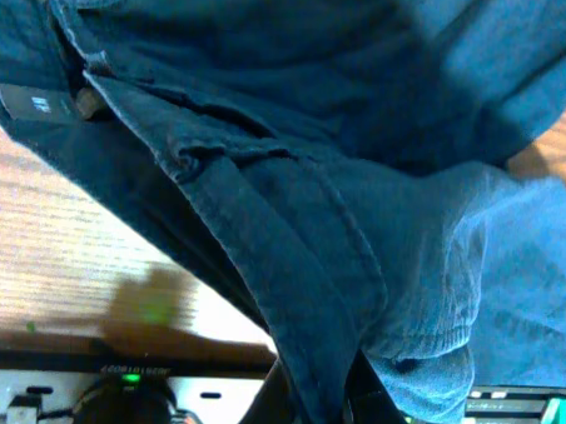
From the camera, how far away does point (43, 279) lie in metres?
0.294

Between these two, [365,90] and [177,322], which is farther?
[177,322]

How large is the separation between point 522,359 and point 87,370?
0.342 metres

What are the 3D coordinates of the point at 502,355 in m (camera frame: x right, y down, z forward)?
(0.187, 0.123, 0.327)

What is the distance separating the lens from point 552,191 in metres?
0.290

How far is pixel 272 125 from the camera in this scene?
0.251m

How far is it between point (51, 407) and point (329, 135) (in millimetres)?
262

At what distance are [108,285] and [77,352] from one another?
57 millimetres

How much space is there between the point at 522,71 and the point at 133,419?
362 mm

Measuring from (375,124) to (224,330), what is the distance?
19.2cm

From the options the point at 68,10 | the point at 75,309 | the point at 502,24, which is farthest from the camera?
the point at 75,309

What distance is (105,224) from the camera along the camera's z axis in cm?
28.9

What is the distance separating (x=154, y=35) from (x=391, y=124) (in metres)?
0.162

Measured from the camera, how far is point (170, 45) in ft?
0.832

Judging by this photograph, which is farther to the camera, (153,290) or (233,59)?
(153,290)

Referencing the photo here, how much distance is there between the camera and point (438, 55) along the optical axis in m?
0.273

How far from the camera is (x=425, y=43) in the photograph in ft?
0.889

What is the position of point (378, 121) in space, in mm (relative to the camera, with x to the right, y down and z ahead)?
(68, -63, 281)

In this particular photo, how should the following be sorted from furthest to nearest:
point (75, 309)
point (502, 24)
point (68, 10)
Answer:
point (75, 309)
point (502, 24)
point (68, 10)

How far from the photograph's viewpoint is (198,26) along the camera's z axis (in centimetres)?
25.4

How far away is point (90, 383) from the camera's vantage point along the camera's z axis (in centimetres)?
28.5

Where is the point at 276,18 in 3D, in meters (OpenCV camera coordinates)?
(-0.004, -0.123, 0.258)

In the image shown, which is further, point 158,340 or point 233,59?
point 158,340
